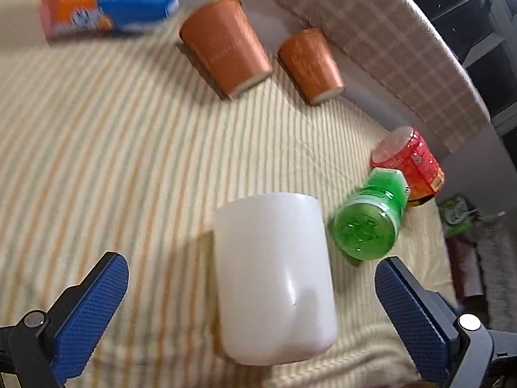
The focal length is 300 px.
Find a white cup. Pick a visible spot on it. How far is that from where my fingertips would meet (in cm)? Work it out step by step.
Where the fingertips would meet: at (247, 251), depth: about 13.1 cm
White cup: at (274, 278), depth: about 14.9 cm
Forward = object depth - fingertip depth = 14.9 - 13.1 = 1.8 cm
Right of the fingertips: about 1.4 cm
Down from the fingertips: about 2.0 cm
Distance = sqrt(forward^2 + right^2 + down^2) = sqrt(1.8^2 + 1.4^2 + 2.0^2) = 3.0 cm
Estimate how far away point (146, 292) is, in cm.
16.6
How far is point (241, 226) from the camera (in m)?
0.165
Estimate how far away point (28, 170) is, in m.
0.152
